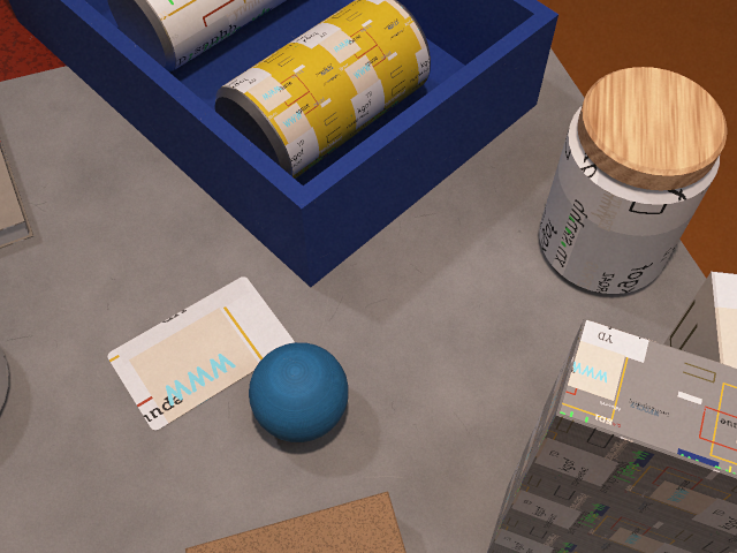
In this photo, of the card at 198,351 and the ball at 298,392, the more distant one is the card.
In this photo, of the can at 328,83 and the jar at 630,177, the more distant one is the can.
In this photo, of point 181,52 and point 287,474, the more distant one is point 181,52.
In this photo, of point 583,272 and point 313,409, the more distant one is point 583,272.
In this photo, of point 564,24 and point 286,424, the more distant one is point 564,24.
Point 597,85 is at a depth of 40.5 centimeters.
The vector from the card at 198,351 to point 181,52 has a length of 19.6 centimeters.
